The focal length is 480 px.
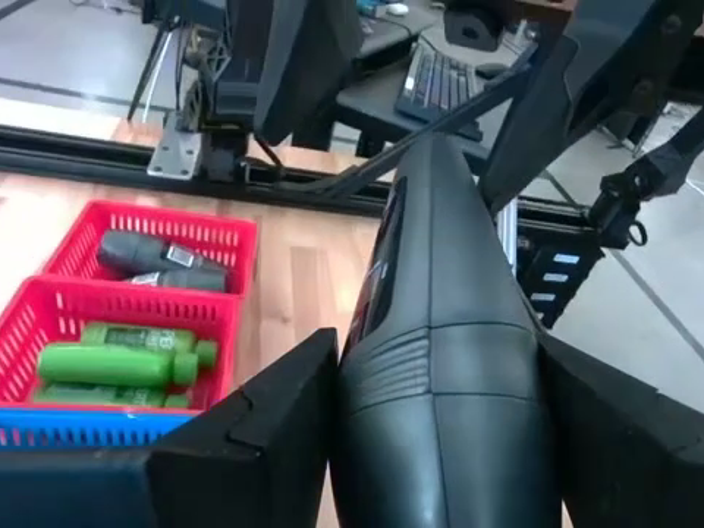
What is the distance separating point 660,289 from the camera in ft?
7.920

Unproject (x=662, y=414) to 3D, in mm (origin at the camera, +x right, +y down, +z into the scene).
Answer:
(44, 21, 64)

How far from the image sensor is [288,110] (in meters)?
0.160

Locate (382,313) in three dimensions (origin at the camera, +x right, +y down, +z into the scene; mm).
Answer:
(6, 9, 87)

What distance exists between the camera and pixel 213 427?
0.065 meters

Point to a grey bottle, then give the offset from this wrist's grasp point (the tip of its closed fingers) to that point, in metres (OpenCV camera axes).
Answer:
[433,317], offset (-0.005, -0.011, -0.026)

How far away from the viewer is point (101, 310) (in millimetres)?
389

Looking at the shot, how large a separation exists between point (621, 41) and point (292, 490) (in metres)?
0.134

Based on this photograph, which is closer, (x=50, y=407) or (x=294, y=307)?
(x=50, y=407)

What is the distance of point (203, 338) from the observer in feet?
1.345

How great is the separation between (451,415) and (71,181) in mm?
617

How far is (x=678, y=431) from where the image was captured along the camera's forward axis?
0.059 meters

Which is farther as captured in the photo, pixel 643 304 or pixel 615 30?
pixel 643 304

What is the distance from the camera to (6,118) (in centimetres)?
61.9

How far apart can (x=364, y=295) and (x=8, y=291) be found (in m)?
0.444

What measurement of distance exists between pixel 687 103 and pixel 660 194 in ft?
2.095

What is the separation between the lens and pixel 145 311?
39.3cm

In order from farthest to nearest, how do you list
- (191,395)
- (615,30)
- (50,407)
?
1. (191,395)
2. (50,407)
3. (615,30)
